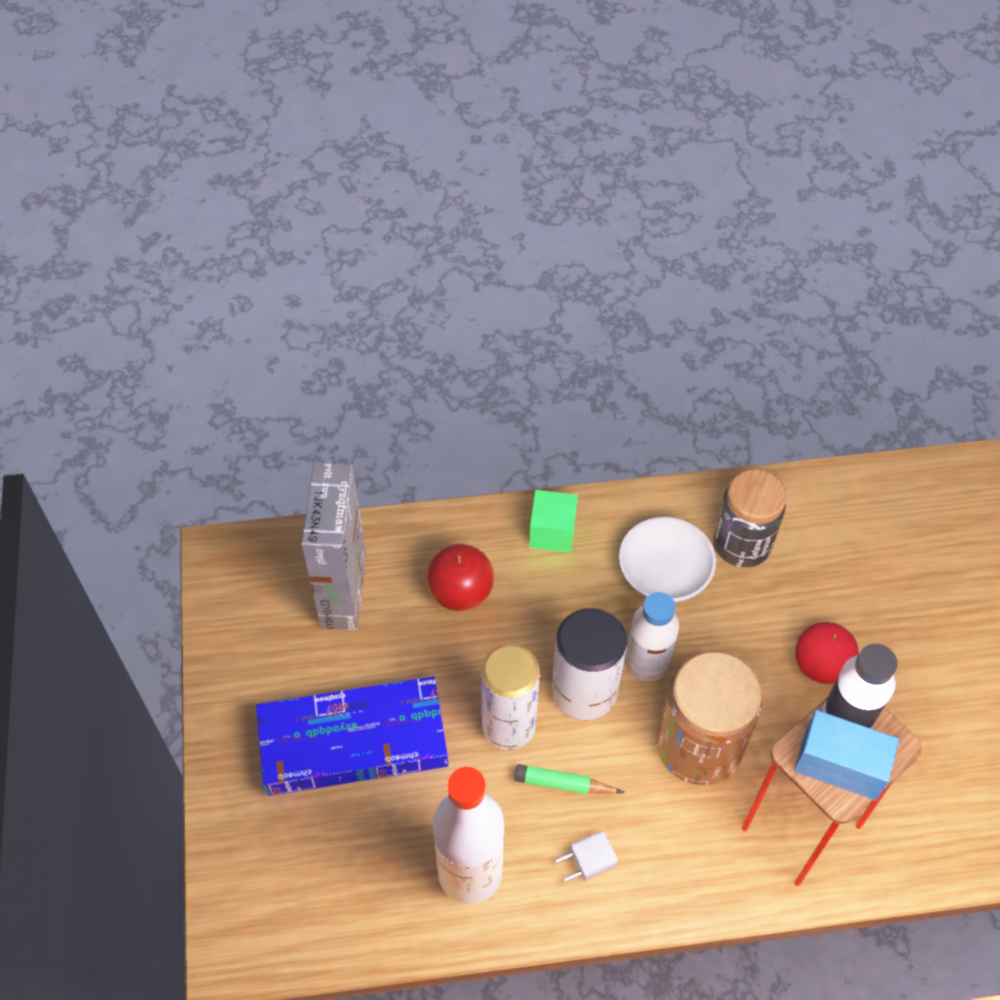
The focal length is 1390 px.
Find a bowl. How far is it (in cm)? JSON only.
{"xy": [667, 558], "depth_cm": 146.8}
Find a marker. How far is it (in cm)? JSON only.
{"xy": [561, 780], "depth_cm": 132.4}
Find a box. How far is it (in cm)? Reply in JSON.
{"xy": [334, 545], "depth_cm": 127.7}
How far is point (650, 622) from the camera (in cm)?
130.8
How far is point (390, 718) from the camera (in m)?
1.34
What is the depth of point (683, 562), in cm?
146.6
